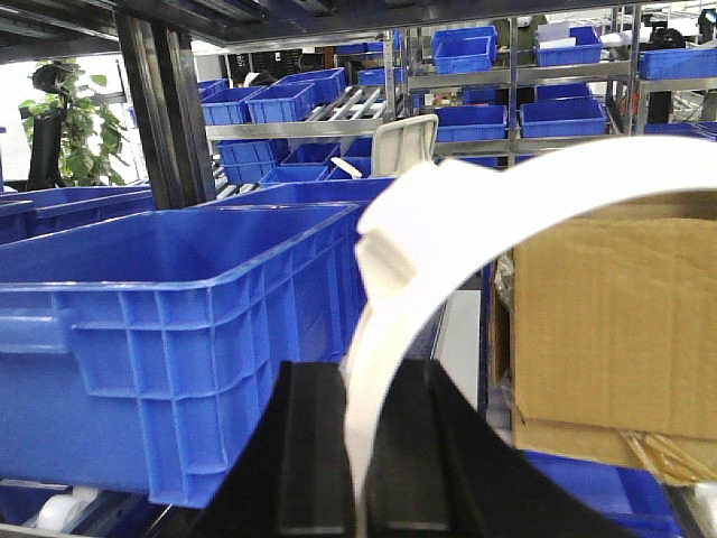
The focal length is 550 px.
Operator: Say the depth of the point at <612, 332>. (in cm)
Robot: 40.1 cm.
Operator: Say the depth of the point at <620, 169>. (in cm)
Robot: 8.8 cm.
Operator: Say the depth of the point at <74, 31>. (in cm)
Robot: 105.0 cm.
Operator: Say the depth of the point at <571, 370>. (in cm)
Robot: 41.5 cm.
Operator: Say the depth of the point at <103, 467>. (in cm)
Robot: 40.8 cm.
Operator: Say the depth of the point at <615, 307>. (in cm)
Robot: 39.7 cm.
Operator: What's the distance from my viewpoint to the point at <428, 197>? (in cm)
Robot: 9.9 cm.
